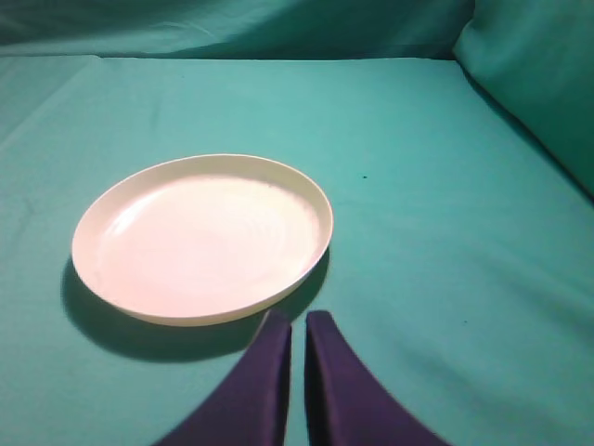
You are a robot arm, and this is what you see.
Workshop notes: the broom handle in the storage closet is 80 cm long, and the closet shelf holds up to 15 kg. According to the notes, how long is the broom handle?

The broom handle is 80 cm long.

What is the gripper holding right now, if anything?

Nothing

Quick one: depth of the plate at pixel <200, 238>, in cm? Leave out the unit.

34.9

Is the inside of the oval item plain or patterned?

Plain, no pattern

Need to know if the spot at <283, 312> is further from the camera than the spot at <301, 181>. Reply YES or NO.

NO

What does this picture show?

A pale oval plate or shallow dish sits on a green surface, with the dark tips of a gripper at the bottom edge.

